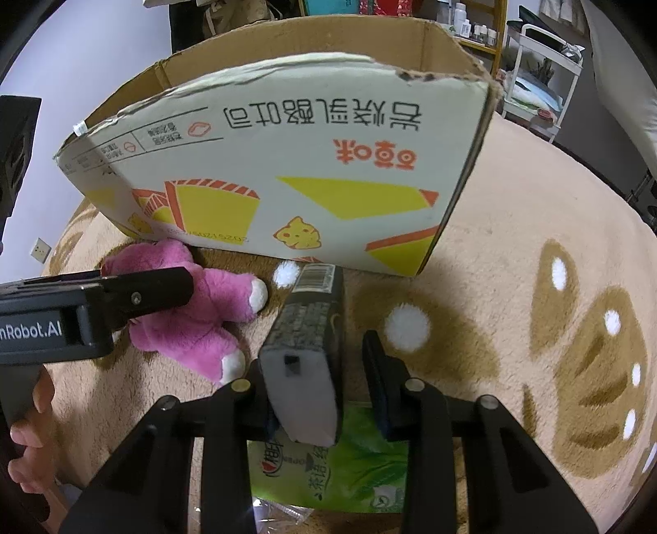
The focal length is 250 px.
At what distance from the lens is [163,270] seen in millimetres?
103

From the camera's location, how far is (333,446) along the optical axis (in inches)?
3.27

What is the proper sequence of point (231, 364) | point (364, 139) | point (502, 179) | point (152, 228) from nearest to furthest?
point (364, 139)
point (231, 364)
point (152, 228)
point (502, 179)

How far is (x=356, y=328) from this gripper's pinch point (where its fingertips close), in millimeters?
17

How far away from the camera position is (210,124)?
0.208ft

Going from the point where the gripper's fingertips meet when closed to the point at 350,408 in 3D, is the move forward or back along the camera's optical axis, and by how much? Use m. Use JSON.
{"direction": "back", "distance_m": 0.037}

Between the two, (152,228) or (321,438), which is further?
(152,228)

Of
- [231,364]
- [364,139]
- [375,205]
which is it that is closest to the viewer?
[364,139]

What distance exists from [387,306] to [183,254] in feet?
0.42

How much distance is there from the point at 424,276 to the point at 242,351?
11.4 centimetres

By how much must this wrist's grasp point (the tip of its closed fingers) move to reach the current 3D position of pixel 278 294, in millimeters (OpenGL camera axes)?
(-30, 24, -17)

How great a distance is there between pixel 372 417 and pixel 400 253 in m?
0.08

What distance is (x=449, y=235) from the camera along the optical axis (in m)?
0.15

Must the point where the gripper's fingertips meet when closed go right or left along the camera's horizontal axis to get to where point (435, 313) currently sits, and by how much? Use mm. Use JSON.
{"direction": "right", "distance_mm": 60}

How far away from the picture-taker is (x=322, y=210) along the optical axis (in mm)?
100

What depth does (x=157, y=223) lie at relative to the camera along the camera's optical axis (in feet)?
0.46

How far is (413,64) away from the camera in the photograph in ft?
0.42

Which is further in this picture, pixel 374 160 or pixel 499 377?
pixel 499 377

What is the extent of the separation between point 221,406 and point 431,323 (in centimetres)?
11.1

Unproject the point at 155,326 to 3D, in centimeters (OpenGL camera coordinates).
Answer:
(-9.0, -2.8, -10.8)

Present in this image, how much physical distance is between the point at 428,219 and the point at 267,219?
0.232 feet

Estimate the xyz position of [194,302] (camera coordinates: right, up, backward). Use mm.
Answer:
(-68, -15, -117)

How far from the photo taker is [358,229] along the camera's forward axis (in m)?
0.11

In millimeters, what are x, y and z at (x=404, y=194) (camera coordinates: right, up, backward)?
(27, 27, -82)

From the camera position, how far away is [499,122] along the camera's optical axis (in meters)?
0.22

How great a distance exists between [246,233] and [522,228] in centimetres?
19.0

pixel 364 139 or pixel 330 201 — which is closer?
pixel 364 139
